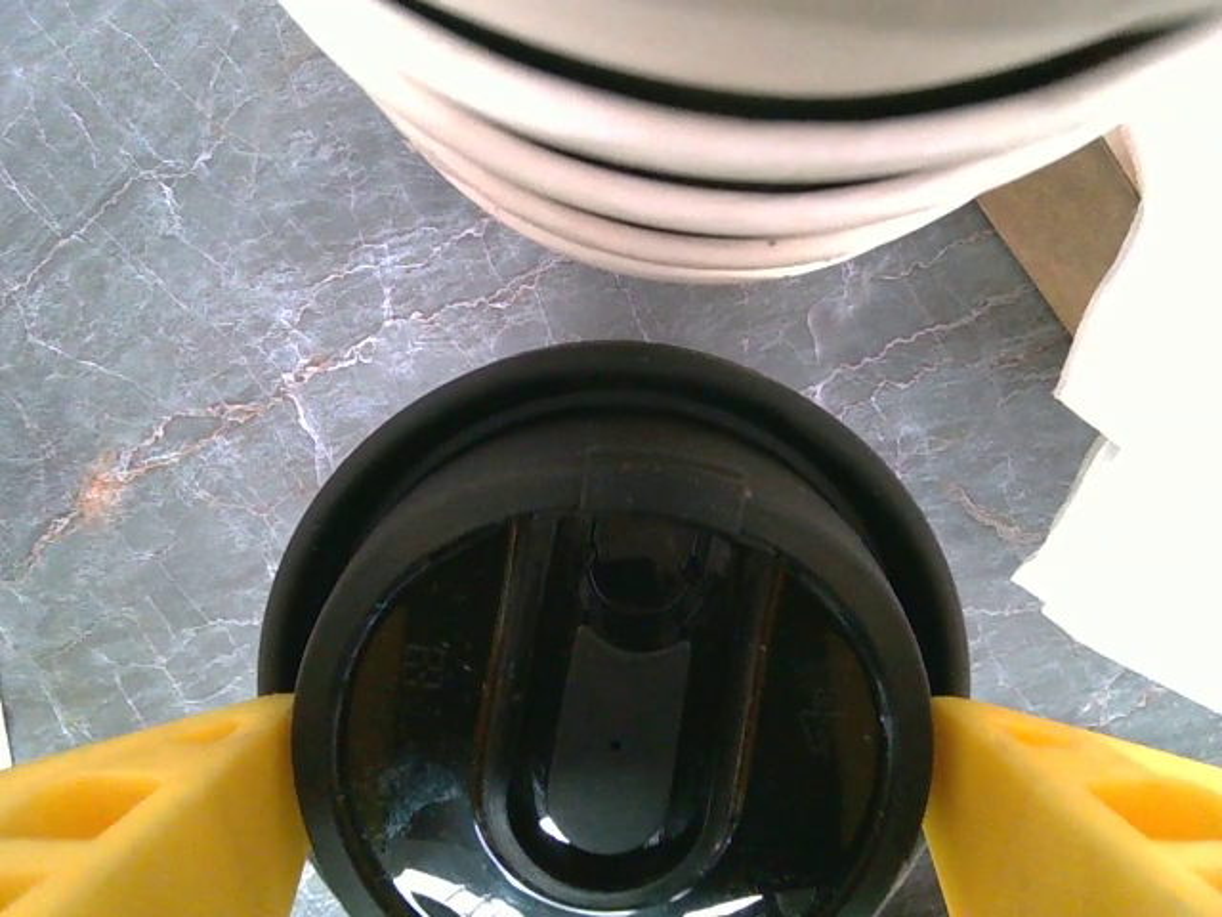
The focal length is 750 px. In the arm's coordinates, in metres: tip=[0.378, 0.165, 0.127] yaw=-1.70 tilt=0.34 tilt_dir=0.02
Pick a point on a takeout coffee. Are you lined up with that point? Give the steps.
Takeout coffee: pixel (611, 633)
Where the gripper would land: (621, 733)
Offset right in the picture ≈ -0.001 m
Offset up in the picture ≈ 0.015 m
Picture right, in the arm's axes = (cos(yaw), sin(yaw)) = (cos(-1.70), sin(-1.70)) = (-0.129, -0.992)
Picture up, in the arm's axes = (-sin(yaw), cos(yaw)) = (0.992, -0.129)
Move = offset right * picture right + offset up * picture up = -0.001 * (-0.129, -0.992) + 0.015 * (0.992, -0.129) = (0.015, -0.001) m
Target = tip + move = (0.378, 0.165) + (0.015, -0.001) = (0.393, 0.164) m
Length of the move = sqrt(0.015^2 + (-0.001)^2) = 0.015 m
Lined up (within 0.02 m)? 0.015 < 0.02, so yes
